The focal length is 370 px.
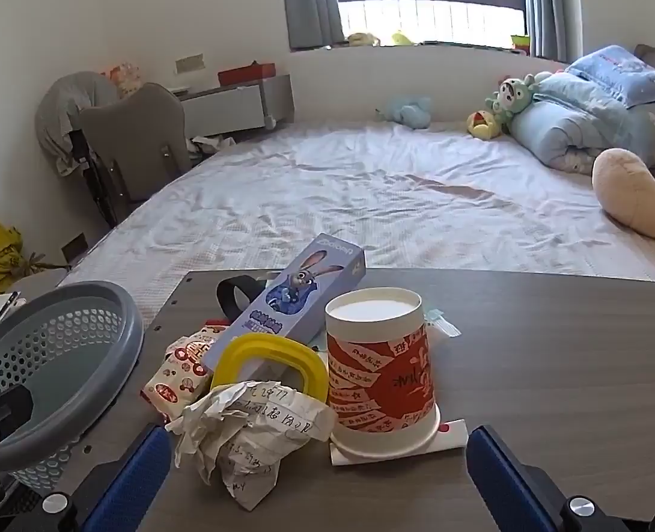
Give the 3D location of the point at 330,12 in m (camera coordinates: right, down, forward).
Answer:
(0.024, -1.314, 1.575)

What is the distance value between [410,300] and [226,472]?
0.458ft

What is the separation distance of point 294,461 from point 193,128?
154.6 centimetres

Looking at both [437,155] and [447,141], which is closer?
[437,155]

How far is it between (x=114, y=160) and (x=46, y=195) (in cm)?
42.0

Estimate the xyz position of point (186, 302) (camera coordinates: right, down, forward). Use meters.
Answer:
(-0.150, 0.035, 0.373)

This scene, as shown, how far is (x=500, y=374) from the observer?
0.250m

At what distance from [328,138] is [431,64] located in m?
0.699

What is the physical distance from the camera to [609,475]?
16.0cm

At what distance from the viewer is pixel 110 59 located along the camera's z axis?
5.324ft

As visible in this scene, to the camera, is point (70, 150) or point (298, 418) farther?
point (70, 150)

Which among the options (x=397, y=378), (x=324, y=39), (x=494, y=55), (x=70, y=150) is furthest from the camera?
(x=324, y=39)

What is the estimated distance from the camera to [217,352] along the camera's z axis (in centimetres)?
25.1

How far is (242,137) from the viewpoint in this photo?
5.012 feet

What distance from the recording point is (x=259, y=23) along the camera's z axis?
1556 mm

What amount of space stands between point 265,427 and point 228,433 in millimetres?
20

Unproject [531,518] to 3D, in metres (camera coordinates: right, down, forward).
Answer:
(0.047, 0.054, 0.059)

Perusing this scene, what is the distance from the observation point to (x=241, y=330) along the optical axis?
260mm

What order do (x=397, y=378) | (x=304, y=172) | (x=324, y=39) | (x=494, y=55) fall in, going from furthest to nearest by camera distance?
(x=324, y=39) → (x=494, y=55) → (x=304, y=172) → (x=397, y=378)

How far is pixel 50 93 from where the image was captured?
1.185m

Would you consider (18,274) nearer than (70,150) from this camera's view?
Yes

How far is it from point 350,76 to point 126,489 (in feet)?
6.135

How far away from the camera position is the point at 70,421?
217 millimetres
